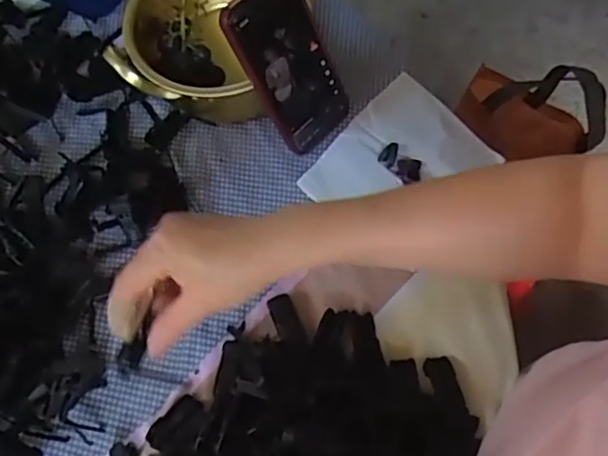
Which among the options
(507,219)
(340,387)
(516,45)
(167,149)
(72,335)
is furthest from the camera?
(516,45)

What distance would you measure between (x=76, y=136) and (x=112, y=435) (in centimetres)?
29.3

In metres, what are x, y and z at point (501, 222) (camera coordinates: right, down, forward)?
(0.119, -0.003, 0.362)

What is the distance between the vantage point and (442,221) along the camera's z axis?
1.219ft

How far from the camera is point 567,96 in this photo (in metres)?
0.92

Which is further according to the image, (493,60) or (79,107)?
(493,60)

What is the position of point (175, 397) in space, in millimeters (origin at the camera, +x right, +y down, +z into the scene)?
(-107, 143, 519)

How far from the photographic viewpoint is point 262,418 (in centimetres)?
47.0

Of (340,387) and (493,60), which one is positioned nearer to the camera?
(340,387)

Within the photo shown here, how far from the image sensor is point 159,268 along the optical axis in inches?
14.78

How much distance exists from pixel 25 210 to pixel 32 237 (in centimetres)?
3.6

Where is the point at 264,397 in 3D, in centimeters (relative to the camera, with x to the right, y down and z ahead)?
(-3.0, 13.3, 48.0)

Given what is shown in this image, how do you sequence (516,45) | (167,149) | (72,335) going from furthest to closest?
(516,45) > (167,149) > (72,335)

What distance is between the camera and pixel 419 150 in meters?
0.58

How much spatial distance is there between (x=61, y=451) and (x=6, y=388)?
7.1 centimetres

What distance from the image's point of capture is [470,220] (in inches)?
14.45

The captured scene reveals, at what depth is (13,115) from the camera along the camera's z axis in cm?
60.2

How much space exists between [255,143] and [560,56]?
1.33m

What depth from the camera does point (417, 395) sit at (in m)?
0.49

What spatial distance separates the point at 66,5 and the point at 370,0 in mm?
1159

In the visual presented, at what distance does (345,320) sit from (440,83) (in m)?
1.29

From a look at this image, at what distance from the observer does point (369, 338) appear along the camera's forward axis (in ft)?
1.66

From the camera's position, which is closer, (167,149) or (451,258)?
(451,258)
